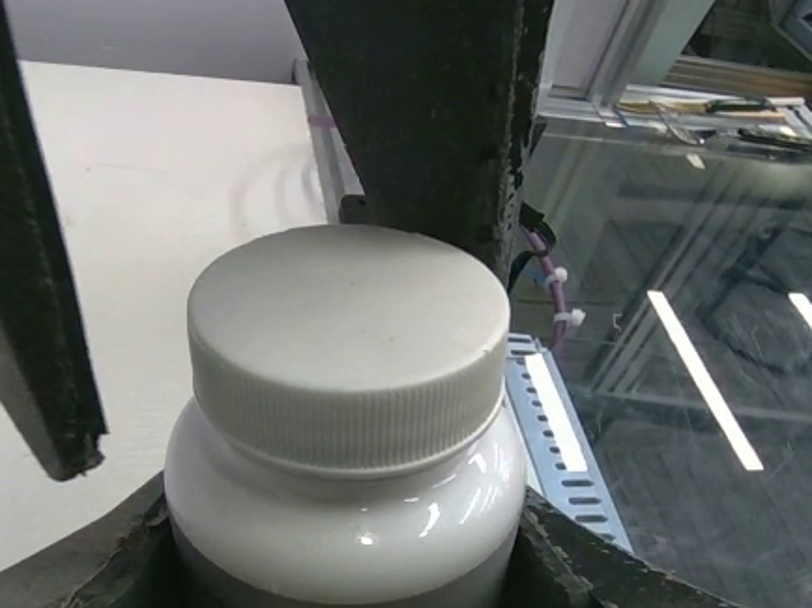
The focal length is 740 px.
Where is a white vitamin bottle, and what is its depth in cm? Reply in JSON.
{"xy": [345, 491], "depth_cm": 8.2}
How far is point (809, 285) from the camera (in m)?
0.566
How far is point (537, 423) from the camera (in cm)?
42.1
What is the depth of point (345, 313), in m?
0.084
